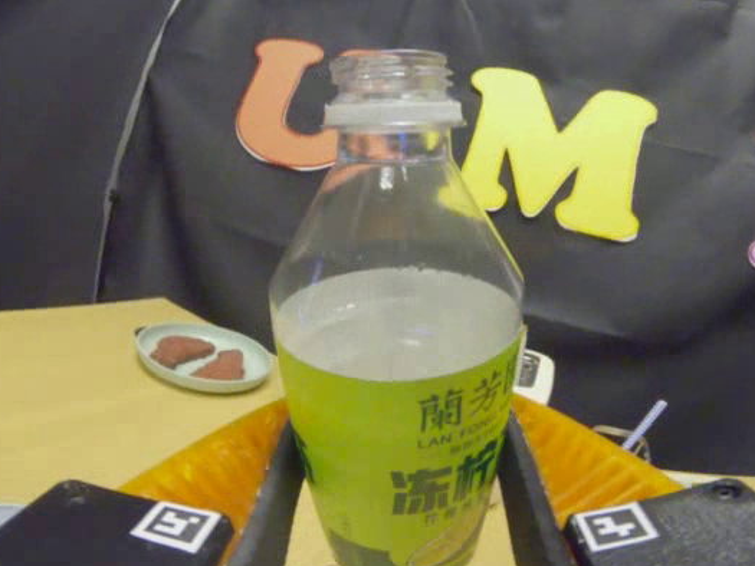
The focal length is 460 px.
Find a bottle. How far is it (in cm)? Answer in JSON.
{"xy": [396, 282], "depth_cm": 9.7}
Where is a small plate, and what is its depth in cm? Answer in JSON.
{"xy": [153, 332], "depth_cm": 62.1}
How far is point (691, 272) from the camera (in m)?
0.63
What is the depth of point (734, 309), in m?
0.60
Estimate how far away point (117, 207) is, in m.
0.89
